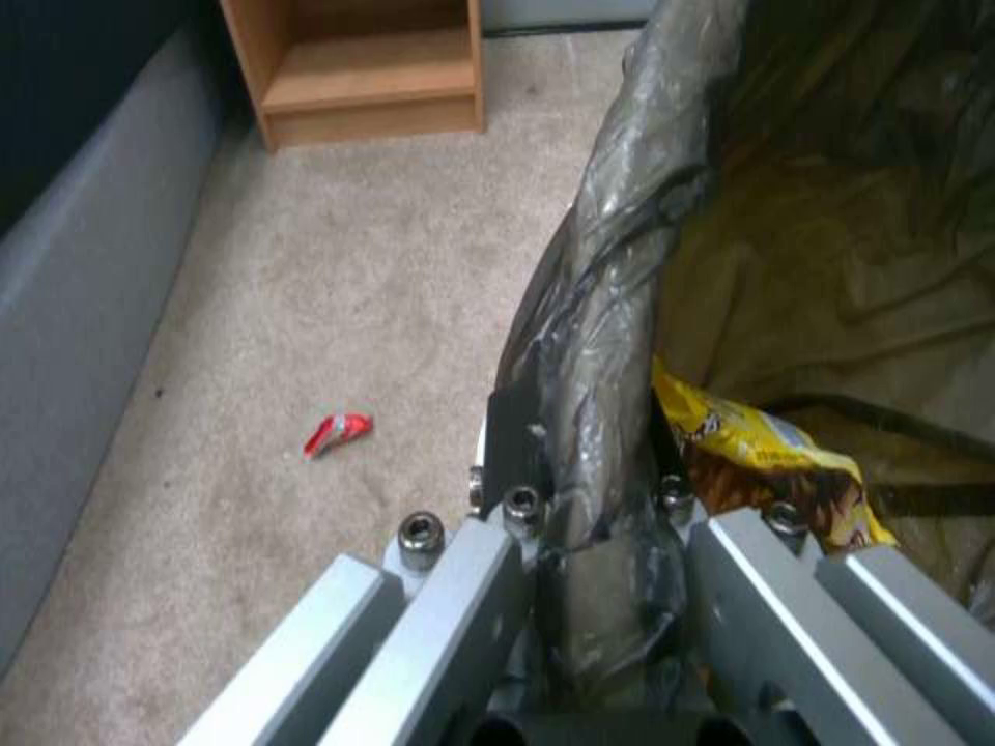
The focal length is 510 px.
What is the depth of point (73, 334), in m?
0.529
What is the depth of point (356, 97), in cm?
87.3
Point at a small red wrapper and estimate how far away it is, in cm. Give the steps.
Position in the image: (338, 432)
Opposite edges: (305, 443), (368, 415)
Apparent size = √((368 − 305)² + (443 − 415)²) = 69 px
Actual size ≈ 7.3 cm
Depth = focal length × actual size / apparent size = 510 × 7.3 / 69 = 54.0 cm
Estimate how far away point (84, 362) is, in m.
0.545
